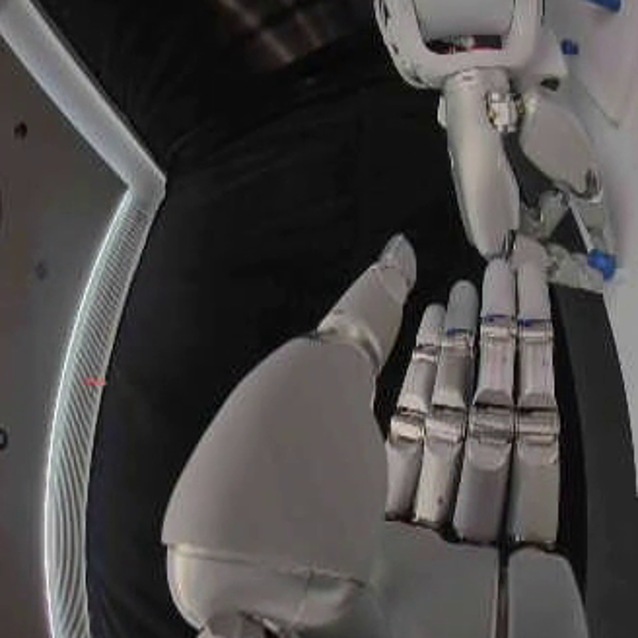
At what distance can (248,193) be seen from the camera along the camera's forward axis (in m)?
1.170

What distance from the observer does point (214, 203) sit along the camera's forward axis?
1269mm

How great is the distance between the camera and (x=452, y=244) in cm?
68.8

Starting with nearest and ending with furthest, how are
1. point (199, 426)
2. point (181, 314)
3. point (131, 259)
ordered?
point (199, 426), point (181, 314), point (131, 259)

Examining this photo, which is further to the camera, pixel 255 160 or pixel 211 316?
pixel 255 160

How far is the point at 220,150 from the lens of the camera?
1.506 m

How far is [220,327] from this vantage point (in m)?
0.917

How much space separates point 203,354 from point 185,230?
2.212 ft

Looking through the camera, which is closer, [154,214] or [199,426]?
[199,426]

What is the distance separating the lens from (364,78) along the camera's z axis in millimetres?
1186

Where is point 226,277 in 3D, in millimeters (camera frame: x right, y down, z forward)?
(-358, -135, 1004)

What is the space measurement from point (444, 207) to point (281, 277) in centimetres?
55.3

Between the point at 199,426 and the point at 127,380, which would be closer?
the point at 199,426

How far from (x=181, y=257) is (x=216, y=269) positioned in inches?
12.13

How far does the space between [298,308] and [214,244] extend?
0.566m

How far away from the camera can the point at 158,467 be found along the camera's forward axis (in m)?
0.824

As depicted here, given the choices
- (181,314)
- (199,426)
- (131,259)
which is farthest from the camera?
(131,259)

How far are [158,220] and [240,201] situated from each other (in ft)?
2.444

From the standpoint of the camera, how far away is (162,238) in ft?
4.576

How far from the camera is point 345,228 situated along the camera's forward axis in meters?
0.854

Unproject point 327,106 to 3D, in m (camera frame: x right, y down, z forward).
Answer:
(0.019, -0.881, 1.228)

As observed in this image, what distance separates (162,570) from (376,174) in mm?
1368

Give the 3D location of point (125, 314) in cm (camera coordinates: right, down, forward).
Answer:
(-109.4, -5.7, 129.8)
